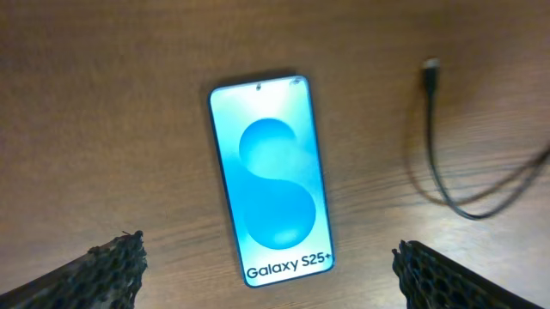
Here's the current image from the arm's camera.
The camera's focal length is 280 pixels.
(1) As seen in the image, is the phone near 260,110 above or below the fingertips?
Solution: Above
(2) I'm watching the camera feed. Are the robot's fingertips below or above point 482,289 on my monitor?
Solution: Above
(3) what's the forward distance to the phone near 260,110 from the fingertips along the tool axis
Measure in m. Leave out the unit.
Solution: 0.130
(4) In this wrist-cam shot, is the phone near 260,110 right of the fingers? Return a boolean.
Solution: False
